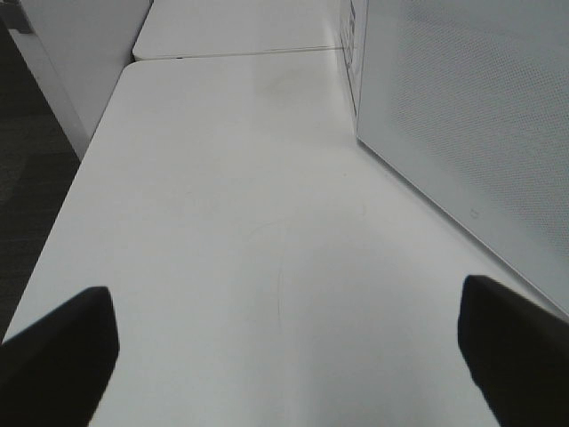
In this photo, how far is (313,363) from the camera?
37.0cm

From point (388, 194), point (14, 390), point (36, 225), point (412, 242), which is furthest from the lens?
point (36, 225)

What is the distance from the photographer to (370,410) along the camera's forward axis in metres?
0.34

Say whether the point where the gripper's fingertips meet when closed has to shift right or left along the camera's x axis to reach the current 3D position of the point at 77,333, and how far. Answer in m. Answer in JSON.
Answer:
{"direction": "left", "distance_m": 0.046}

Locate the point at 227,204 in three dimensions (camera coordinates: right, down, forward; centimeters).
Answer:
(-6.4, 1.2, 50.3)

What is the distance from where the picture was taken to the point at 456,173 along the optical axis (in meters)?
0.42

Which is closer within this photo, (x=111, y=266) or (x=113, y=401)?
(x=113, y=401)

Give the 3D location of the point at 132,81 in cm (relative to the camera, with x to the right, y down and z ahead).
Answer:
(-23.8, -17.8, 69.6)

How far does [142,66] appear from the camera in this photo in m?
0.73

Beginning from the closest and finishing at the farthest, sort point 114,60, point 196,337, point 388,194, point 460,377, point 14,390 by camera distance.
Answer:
point 14,390
point 460,377
point 196,337
point 388,194
point 114,60

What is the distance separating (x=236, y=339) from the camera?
1.275 feet

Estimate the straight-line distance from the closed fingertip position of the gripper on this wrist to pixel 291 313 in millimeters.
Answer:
292

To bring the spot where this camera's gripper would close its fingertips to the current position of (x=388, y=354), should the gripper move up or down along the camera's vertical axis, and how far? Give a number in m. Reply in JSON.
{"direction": "down", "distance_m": 0.103}

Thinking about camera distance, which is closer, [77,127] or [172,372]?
[172,372]

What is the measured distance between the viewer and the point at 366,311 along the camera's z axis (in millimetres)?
400

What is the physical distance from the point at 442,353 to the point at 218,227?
0.825ft

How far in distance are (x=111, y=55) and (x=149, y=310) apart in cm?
45.2

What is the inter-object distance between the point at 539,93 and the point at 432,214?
0.19m

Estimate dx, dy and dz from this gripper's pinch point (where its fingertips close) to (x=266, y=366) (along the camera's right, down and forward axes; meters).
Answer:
(-0.014, 0.113, 0.249)

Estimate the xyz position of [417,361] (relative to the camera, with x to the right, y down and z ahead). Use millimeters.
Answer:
(111, 139, 366)

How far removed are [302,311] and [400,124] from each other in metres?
0.22

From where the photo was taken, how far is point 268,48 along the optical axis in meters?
0.74

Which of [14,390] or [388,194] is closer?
[14,390]

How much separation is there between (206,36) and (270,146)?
0.33 meters

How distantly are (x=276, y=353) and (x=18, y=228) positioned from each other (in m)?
1.46

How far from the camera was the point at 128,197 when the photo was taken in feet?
1.71

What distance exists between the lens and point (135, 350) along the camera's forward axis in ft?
1.27
